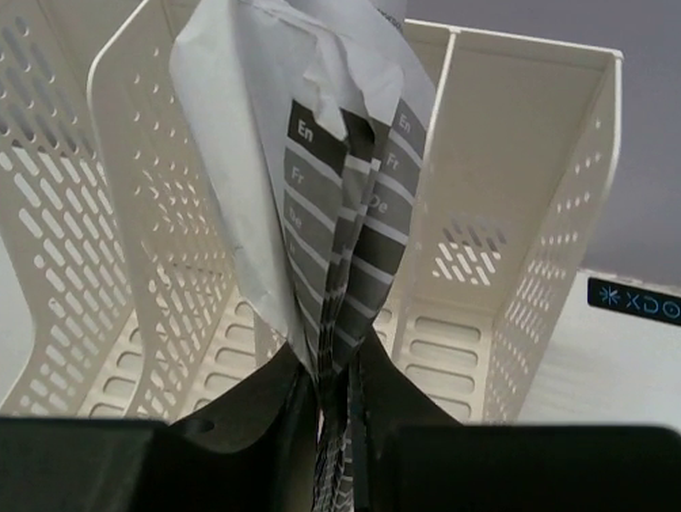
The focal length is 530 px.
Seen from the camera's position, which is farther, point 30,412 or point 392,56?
point 30,412

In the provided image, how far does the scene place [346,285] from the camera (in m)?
0.094

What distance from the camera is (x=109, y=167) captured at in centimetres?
27.9

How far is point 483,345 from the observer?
0.457 m

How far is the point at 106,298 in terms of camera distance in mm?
440

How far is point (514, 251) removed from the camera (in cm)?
38.7

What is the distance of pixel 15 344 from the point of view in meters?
0.474

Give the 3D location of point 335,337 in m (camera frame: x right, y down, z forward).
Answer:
(-0.001, 0.015, 0.101)

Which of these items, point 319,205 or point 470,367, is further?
point 470,367

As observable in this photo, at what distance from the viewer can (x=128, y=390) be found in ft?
1.465

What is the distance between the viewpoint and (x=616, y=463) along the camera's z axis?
31mm

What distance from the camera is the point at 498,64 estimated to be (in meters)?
0.271

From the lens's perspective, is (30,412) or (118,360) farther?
(118,360)

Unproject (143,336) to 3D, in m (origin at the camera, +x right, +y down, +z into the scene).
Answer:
(-0.128, 0.052, 0.348)

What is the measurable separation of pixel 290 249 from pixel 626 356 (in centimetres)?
46.0

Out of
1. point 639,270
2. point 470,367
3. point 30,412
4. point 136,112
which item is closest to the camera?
point 136,112

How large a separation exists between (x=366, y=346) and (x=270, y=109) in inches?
2.29

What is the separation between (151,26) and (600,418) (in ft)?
1.405

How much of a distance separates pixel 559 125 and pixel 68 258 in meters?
0.332

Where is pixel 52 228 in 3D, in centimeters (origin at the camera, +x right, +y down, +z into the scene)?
(-20.3, -1.9, 38.0)

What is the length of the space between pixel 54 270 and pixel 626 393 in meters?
0.455

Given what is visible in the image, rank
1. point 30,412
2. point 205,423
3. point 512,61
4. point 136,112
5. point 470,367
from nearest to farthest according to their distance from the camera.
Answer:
point 205,423, point 512,61, point 136,112, point 30,412, point 470,367

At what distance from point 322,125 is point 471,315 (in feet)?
1.358
